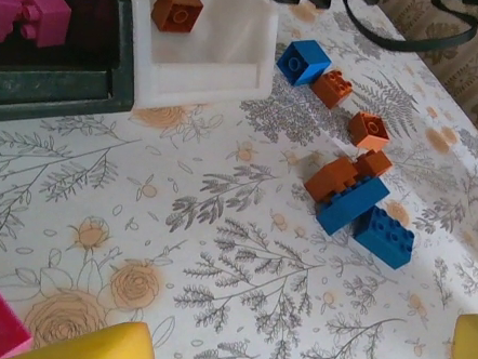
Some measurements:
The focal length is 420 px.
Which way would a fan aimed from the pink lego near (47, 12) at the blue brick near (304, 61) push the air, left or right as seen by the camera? Right.
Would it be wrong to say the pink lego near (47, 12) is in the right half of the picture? Yes.
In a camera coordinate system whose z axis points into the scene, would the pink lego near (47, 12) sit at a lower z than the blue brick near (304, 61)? Yes.
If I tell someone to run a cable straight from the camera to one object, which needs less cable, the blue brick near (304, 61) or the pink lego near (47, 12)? The pink lego.
